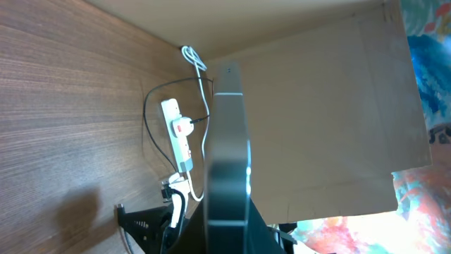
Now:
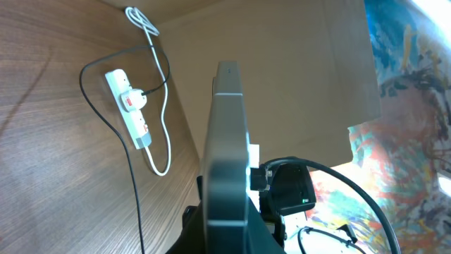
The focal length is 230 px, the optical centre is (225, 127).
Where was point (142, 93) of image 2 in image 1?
[191, 121]
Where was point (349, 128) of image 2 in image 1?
[393, 173]
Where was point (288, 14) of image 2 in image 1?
[330, 57]
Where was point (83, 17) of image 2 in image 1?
[150, 54]
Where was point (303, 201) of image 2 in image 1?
moved
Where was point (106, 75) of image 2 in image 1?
[162, 103]
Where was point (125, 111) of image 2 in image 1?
[174, 136]
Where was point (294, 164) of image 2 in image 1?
moved
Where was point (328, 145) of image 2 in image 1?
[368, 189]
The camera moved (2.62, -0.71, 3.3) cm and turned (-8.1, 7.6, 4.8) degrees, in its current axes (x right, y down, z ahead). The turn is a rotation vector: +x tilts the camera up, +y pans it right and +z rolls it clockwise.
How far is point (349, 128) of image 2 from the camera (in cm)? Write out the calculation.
Match in image 1: (393, 173)
Lens distortion: small
With the camera's turn undone = (393, 173) rotated by (8.1, -7.6, -4.8) degrees = (350, 126)
Shift in y = 126 - 128 = -2 px, too small to triangulate
Depth by eye ≈ 91.4 cm
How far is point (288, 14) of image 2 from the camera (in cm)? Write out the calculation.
Match in image 1: (330, 57)
Lens distortion: small
With the camera's turn undone = (330, 57) rotated by (8.1, -7.6, -4.8) degrees = (292, 17)
Shift in x = 292 - 288 = 4 px, too small to triangulate
Depth by eye ≈ 84.2 cm
